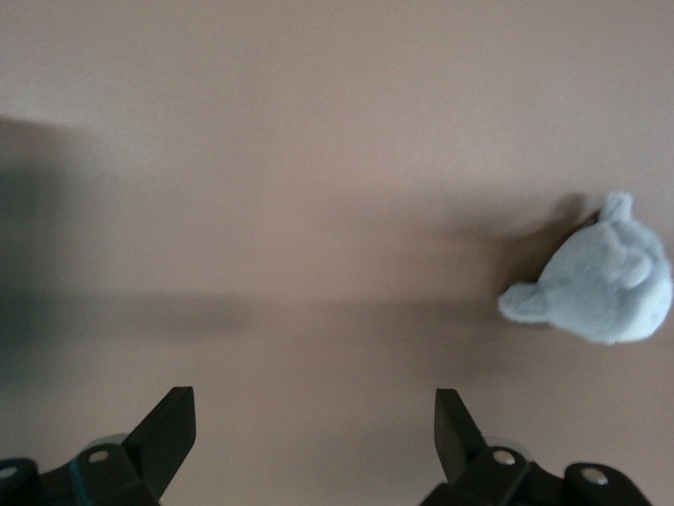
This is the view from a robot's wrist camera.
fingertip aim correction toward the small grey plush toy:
Right by 7.4 inches / up by 1.2 inches
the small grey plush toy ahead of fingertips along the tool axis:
4.5 inches
